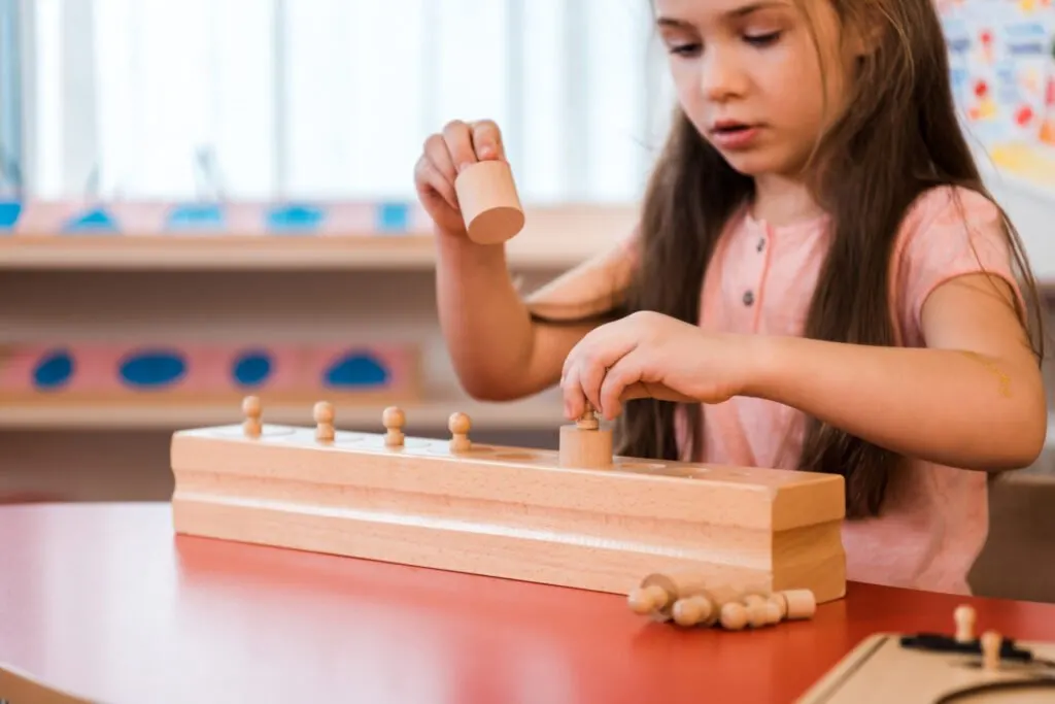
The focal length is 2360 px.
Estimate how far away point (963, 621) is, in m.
1.648
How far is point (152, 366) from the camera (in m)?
4.275
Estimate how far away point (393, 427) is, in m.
1.983
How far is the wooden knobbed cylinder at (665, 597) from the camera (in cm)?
173.8
